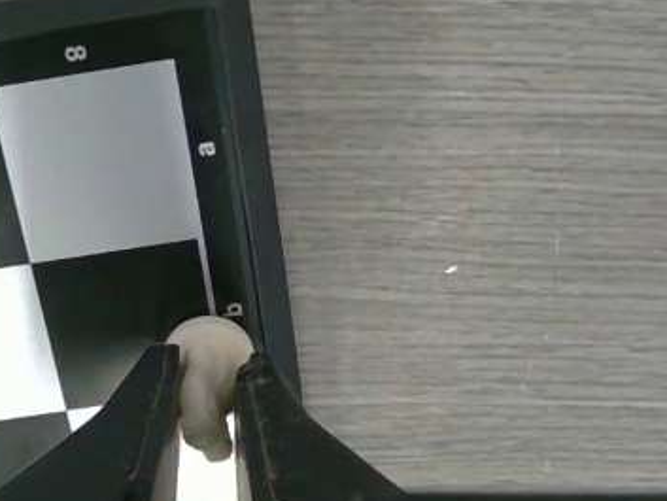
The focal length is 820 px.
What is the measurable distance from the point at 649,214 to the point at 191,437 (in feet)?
0.353

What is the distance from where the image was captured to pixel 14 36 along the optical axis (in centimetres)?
13.3

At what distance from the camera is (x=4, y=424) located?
15.6 centimetres

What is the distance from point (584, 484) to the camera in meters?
0.202

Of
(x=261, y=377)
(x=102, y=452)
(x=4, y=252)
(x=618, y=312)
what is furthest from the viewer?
(x=618, y=312)

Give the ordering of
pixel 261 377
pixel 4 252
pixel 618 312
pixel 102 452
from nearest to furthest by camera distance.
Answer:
pixel 102 452 < pixel 261 377 < pixel 4 252 < pixel 618 312

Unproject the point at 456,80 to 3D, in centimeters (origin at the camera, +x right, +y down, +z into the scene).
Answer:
(2.3, -3.3, 16.5)

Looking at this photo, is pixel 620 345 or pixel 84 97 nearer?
pixel 84 97

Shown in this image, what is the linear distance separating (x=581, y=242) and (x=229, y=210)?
7.8cm

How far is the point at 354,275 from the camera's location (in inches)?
6.90

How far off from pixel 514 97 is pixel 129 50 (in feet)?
0.252

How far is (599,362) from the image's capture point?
0.192 meters

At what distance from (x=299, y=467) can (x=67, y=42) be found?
3.39 inches

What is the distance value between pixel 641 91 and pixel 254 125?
0.080 metres

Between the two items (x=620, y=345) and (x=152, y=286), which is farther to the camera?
(x=620, y=345)

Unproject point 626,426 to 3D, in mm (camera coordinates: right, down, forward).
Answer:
(67, 41, 198)

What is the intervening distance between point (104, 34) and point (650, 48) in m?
0.106

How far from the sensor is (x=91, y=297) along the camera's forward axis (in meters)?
0.150

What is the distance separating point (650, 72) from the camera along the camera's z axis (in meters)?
0.171

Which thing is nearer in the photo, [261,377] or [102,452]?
[102,452]

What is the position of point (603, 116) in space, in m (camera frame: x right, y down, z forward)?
(0.053, -0.027, 0.173)

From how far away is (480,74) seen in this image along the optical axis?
16.6cm

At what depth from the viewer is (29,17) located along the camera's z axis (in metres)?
0.133
